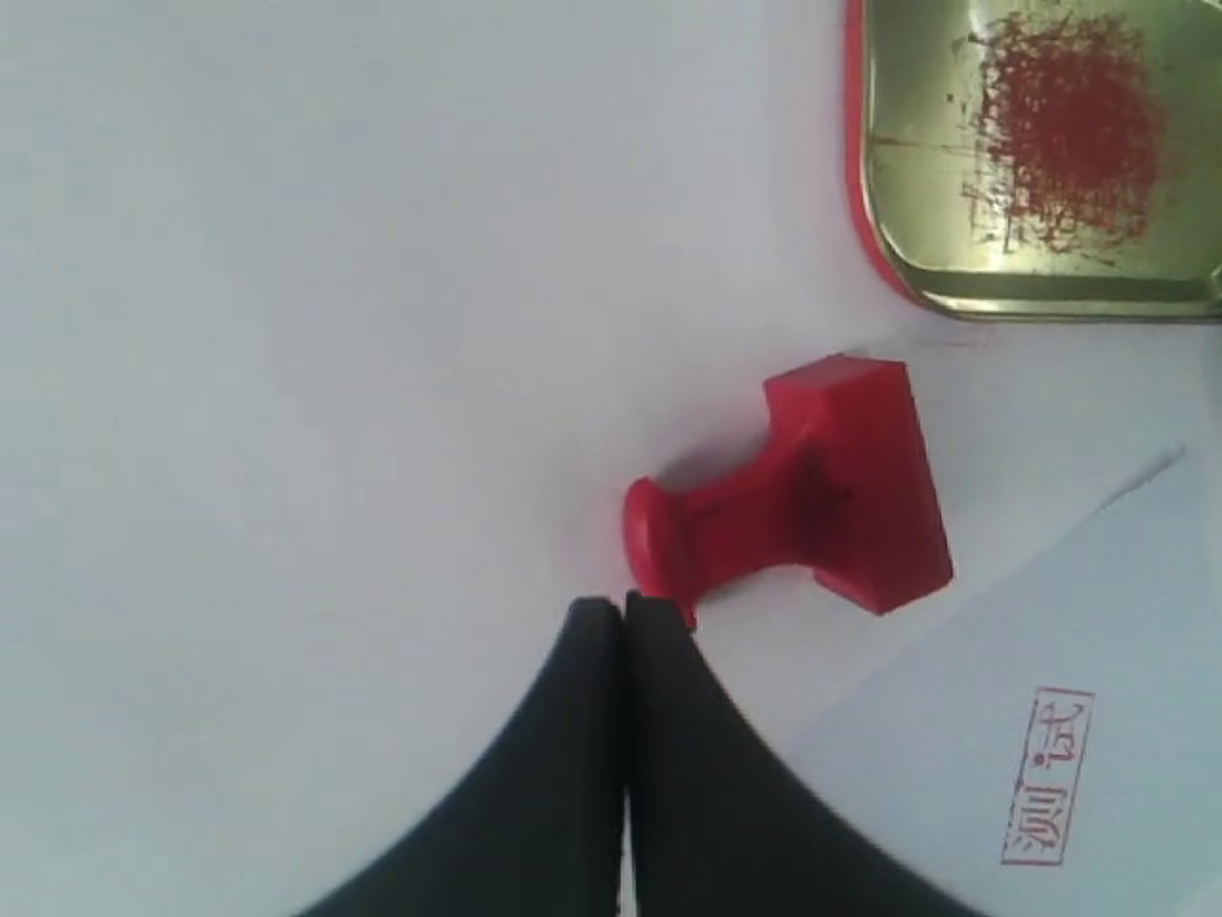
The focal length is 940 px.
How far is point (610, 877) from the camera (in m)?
0.065
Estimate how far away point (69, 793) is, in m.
0.134
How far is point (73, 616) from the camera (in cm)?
13.3
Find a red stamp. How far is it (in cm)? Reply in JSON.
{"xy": [1045, 788], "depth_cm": 21.1}
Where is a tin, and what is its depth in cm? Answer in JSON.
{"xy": [1037, 138], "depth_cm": 19.9}
